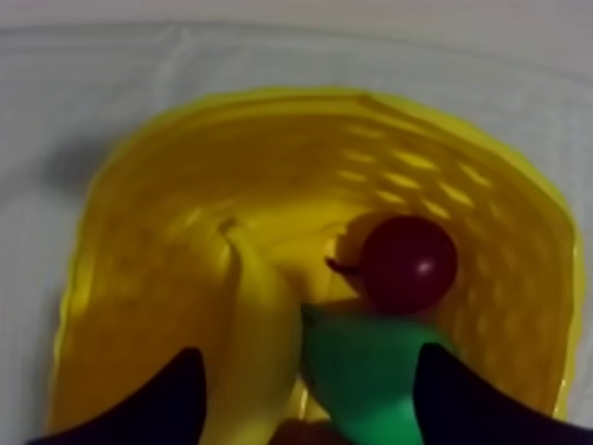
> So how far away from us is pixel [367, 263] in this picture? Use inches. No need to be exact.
Approximately 9in
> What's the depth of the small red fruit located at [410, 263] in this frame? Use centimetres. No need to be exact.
Approximately 23cm
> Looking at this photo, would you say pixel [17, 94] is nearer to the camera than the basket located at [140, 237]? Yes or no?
No
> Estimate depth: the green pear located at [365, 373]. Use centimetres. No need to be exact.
Approximately 21cm
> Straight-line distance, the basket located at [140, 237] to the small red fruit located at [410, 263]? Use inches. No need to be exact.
Approximately 5in
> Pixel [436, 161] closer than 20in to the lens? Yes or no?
Yes
